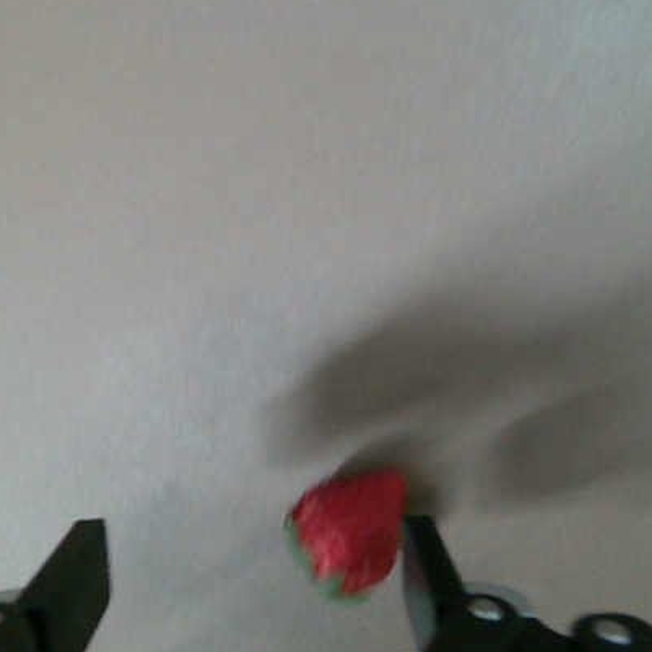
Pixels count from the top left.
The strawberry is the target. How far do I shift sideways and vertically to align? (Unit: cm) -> right 2.3 / up 0.5
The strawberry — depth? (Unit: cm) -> 15.9
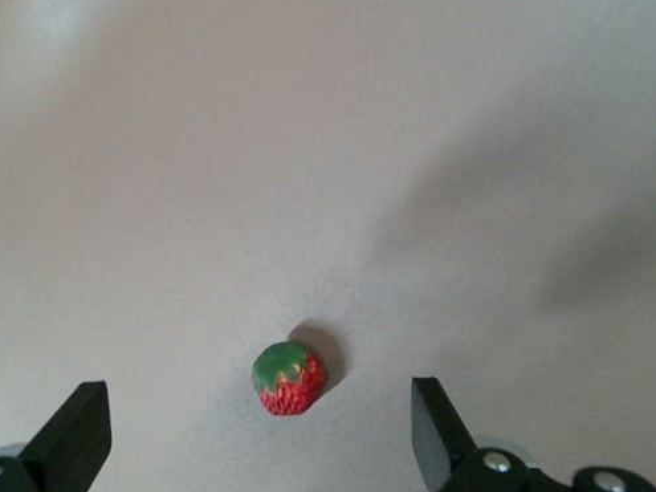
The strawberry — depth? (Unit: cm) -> 23.1
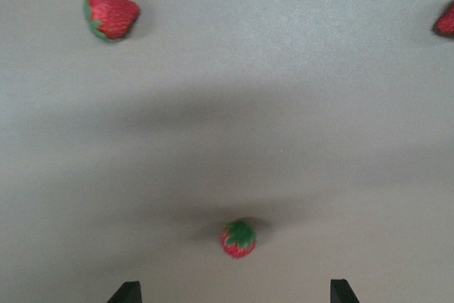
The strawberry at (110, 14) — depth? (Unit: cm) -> 21.9
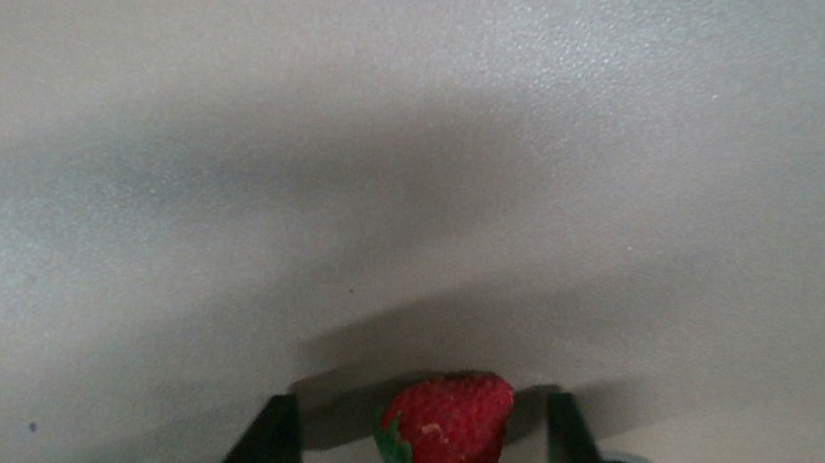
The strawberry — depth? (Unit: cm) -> 13.0
